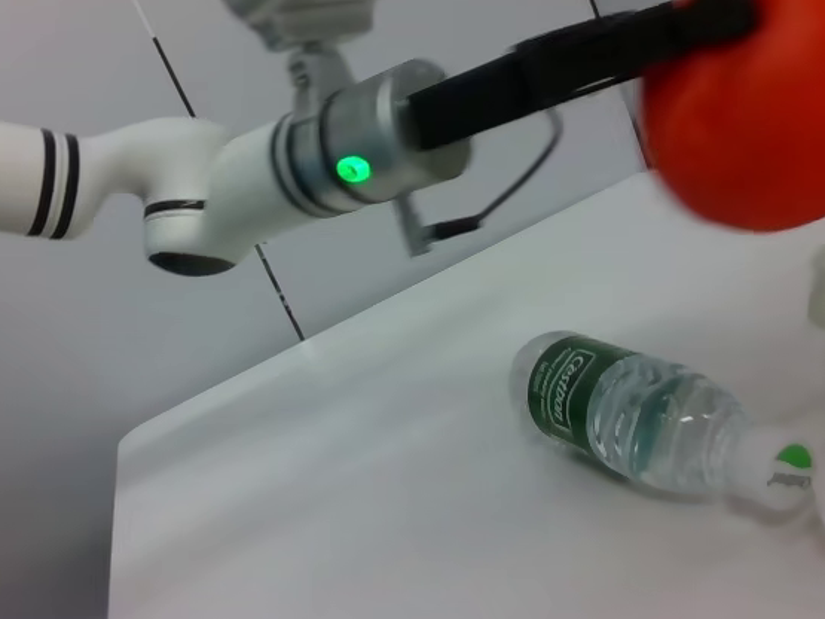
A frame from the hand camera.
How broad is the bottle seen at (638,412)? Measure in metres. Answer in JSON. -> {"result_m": 0.057}
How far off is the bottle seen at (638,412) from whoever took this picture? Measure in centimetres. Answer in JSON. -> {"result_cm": 41.2}
